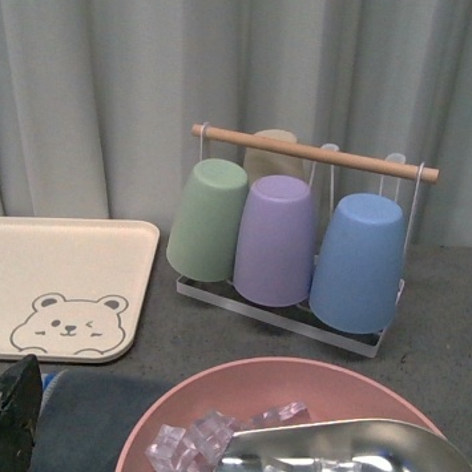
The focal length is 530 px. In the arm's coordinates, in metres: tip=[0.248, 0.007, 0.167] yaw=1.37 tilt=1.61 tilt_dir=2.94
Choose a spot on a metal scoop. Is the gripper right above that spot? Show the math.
Metal scoop: at (403, 456)
Going straight down, the gripper lands: below the image
Offset right in the image ≈ 0.101 m
Offset up in the image ≈ 0.132 m
Image right, in the arm's axes = (cos(yaw), sin(yaw)) = (cos(1.37), sin(1.37)) = (0.199, 0.980)
Image up, in the arm's axes = (-sin(yaw), cos(yaw)) = (-0.980, 0.199)
Move = offset right × image right + offset up × image up = 0.101 × (0.199, 0.980) + 0.132 × (-0.980, 0.199) = (-0.109, 0.125) m
Target = tip + move = (0.248, 0.007) + (-0.109, 0.125) = (0.139, 0.132) m
Length of the move = √((-0.109)² + 0.125²) = 0.166 m
Lined up (within 0.02 m)? 0.166 ≥ 0.02, so no
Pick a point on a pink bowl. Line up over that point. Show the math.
Pink bowl: at (243, 388)
Going straight down, the gripper lands: below the image
Offset right in the image ≈ 0.015 m
Offset up in the image ≈ 0.207 m
Image right, in the arm's axes = (cos(yaw), sin(yaw)) = (cos(1.37), sin(1.37)) = (0.199, 0.980)
Image up, in the arm's axes = (-sin(yaw), cos(yaw)) = (-0.980, 0.199)
Move = offset right × image right + offset up × image up = 0.015 × (0.199, 0.980) + 0.207 × (-0.980, 0.199) = (-0.200, 0.056) m
Target = tip + move = (0.248, 0.007) + (-0.200, 0.056) = (0.048, 0.063) m
Length of the move = √((-0.200)² + 0.056²) = 0.208 m
Lined up before the move (within 0.02 m)? 0.208 ≥ 0.02, so no
